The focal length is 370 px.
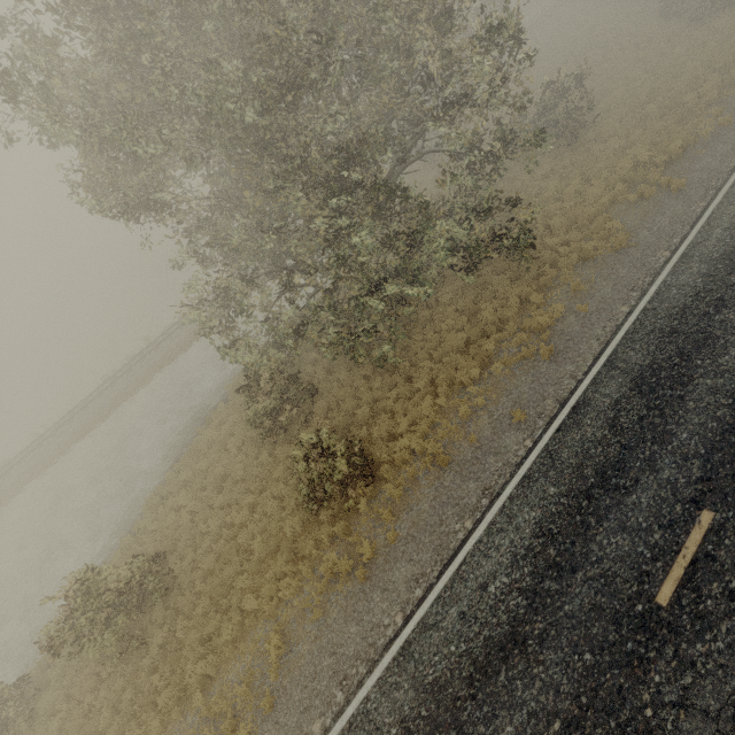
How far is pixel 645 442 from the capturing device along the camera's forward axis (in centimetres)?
913

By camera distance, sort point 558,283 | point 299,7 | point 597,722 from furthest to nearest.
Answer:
point 558,283
point 299,7
point 597,722

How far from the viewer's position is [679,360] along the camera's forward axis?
10.1 m

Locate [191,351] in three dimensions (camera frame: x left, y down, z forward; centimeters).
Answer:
(1416, -125, 2952)

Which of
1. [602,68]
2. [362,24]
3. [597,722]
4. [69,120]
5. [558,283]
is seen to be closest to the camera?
[597,722]

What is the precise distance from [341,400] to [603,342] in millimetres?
10125

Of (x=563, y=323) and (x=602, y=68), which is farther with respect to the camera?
(x=602, y=68)

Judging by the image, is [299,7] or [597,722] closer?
[597,722]

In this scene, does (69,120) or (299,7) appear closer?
(299,7)

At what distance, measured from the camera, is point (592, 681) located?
6.88 metres

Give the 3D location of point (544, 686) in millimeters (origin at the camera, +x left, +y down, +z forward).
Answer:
(-3446, 6189, 7137)

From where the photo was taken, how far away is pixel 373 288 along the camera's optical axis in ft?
42.1

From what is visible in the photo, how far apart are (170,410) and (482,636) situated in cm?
2258

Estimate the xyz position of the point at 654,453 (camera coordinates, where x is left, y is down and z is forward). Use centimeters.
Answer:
(-694, 207, 890)

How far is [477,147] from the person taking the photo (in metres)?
14.8

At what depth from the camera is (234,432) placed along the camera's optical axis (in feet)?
59.2

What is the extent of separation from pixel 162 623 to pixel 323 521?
6837mm

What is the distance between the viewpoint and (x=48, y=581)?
18172 millimetres

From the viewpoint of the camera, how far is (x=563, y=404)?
11031 millimetres

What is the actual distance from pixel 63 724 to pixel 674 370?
2156 centimetres

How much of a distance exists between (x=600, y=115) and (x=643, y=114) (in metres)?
2.70
